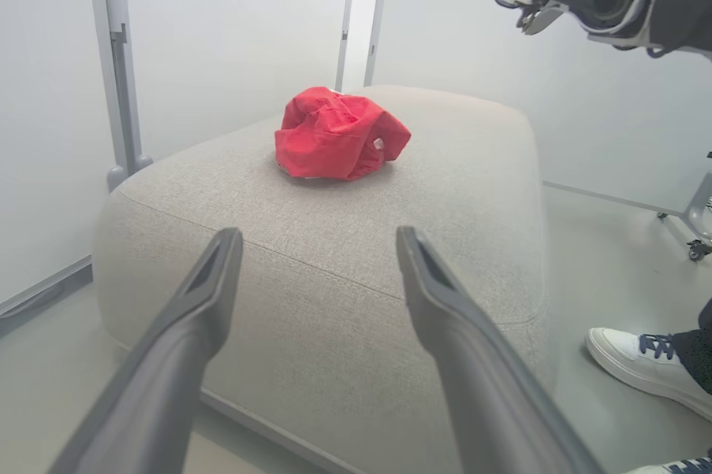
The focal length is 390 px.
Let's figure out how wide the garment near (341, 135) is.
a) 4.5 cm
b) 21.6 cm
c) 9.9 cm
c
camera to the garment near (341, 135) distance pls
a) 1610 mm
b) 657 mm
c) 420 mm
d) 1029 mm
c
